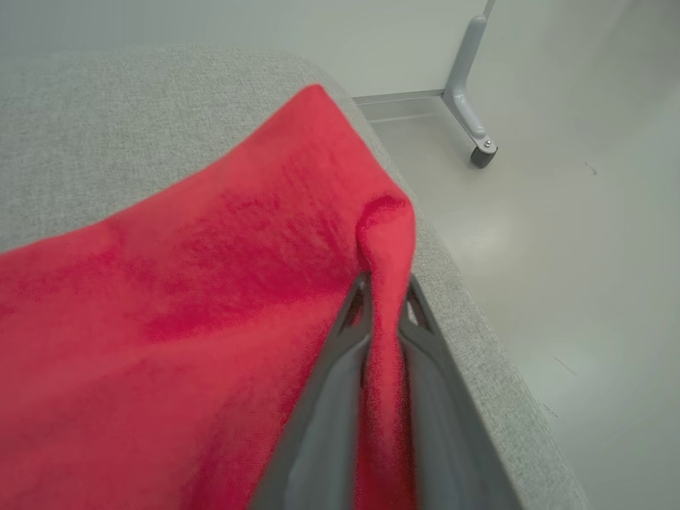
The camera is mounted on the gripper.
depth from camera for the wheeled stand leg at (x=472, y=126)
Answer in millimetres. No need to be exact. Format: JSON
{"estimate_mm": 800}
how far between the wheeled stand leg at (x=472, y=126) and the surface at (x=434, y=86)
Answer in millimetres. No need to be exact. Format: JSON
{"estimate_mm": 129}
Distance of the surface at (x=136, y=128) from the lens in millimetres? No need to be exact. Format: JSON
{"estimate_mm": 238}
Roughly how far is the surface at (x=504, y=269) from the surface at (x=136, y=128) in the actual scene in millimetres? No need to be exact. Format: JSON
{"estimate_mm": 577}
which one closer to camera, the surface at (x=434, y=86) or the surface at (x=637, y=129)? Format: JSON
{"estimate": "surface at (x=434, y=86)"}
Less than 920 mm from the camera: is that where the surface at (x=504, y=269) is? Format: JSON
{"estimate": true}
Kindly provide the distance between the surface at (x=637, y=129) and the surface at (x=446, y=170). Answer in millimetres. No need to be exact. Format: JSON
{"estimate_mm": 702}
